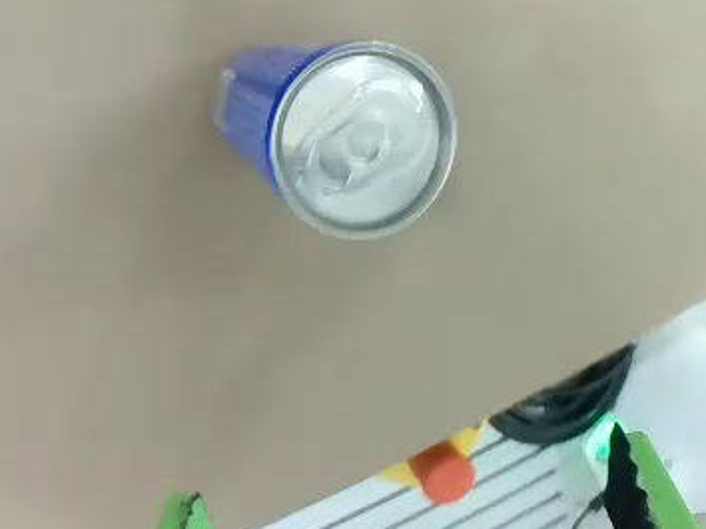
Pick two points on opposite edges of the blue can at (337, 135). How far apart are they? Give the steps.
Actual size ≈ 5.1 cm
Edges: (337, 44), (337, 236)
Apparent size = 236 − 44 = 192 px
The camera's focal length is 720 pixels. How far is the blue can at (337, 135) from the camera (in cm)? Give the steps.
Depth = focal length × actual size ÷ apparent size = 720 × 5.1 ÷ 192 = 19.1 cm
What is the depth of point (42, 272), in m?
0.294
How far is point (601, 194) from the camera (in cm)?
37.5
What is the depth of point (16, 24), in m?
0.256
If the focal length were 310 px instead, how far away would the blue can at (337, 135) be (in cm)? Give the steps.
Depth = focal length × actual size ÷ apparent size = 310 × 5.1 ÷ 192 = 8.2 cm
